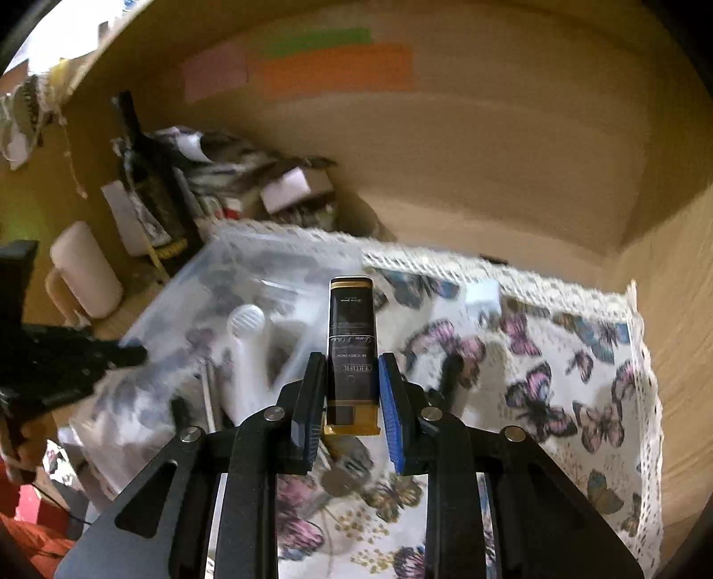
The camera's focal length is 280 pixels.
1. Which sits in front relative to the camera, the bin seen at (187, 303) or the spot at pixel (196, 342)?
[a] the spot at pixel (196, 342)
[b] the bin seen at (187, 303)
[a]
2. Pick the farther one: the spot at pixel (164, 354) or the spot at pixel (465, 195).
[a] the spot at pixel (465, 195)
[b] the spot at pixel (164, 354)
[a]
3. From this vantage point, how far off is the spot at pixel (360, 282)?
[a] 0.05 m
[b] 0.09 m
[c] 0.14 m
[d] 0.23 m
[c]
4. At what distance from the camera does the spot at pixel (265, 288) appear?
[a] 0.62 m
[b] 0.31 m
[b]
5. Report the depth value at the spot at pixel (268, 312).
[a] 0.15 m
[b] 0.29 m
[b]
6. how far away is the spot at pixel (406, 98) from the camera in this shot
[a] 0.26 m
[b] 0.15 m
[a]
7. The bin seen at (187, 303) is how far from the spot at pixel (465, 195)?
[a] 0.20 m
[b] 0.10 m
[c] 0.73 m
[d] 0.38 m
[d]
